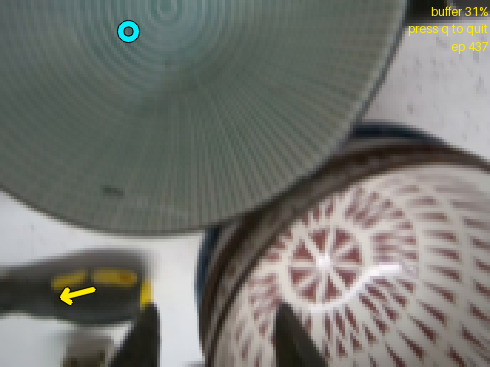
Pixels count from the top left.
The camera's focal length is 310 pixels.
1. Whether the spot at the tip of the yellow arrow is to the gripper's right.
No
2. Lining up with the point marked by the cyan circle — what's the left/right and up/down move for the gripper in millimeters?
28 millimeters to the left, then 72 millimeters up
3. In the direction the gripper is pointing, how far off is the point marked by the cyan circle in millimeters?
50 millimeters
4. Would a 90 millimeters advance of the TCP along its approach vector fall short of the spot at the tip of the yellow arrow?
No
